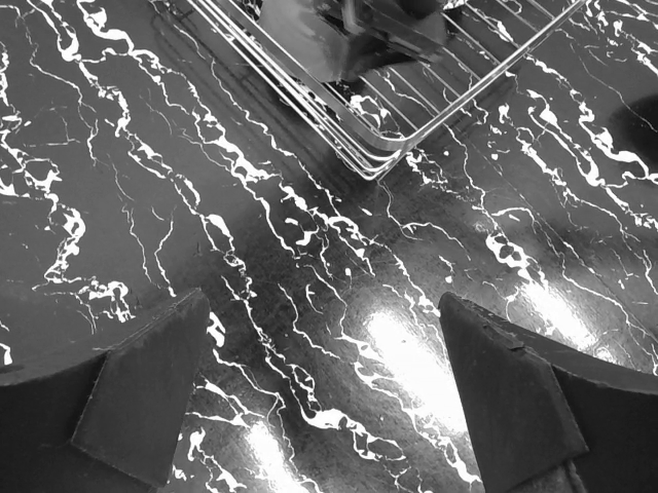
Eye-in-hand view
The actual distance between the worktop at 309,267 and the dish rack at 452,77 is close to 253 mm.
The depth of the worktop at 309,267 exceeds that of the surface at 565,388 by 277 mm.
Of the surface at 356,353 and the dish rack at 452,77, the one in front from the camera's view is the surface at 356,353.
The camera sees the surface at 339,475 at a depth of 309 mm.
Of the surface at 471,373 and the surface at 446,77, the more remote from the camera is the surface at 446,77.
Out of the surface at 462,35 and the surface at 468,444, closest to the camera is the surface at 468,444.
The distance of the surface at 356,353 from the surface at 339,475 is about 93 mm.
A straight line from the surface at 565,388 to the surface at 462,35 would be 454 mm long.
